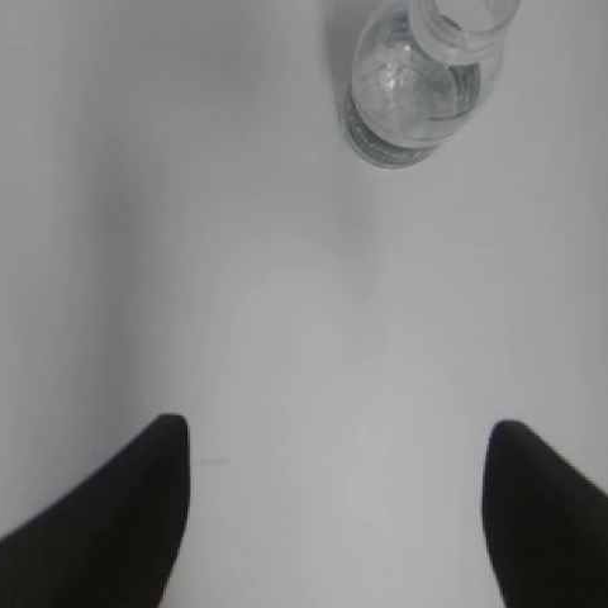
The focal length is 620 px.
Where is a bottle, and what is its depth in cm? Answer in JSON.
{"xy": [428, 56], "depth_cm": 24.4}
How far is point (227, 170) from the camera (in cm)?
36.6
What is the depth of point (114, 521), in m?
0.083
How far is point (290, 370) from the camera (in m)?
0.367
